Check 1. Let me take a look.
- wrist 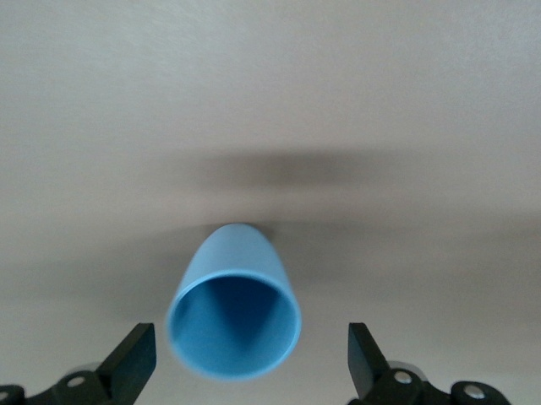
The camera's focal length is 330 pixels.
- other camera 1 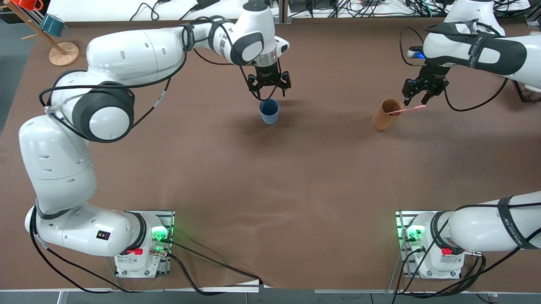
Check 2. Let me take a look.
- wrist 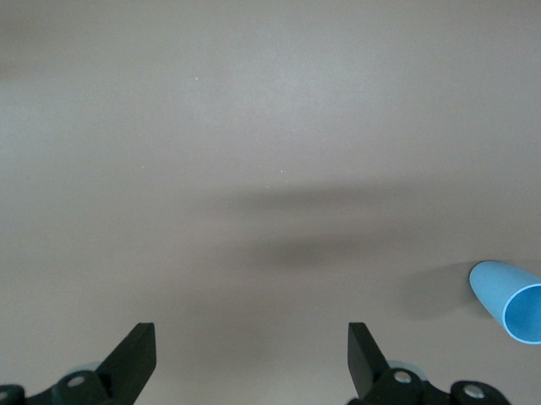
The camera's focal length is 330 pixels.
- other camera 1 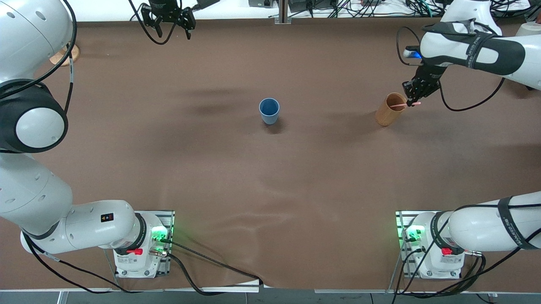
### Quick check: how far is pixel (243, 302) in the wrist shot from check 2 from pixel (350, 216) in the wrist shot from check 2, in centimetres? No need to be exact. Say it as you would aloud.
Twenty-one centimetres

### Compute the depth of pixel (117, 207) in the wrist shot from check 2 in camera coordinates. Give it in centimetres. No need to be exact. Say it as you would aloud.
Forty-nine centimetres

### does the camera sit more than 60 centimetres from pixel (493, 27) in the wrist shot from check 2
No

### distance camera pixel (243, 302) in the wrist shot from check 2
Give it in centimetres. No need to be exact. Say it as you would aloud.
Fifty-two centimetres

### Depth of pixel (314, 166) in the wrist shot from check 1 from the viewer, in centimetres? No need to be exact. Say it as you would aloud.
Twenty-seven centimetres

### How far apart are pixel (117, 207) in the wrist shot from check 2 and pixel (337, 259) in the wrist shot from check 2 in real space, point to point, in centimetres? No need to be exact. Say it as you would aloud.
Thirty-four centimetres

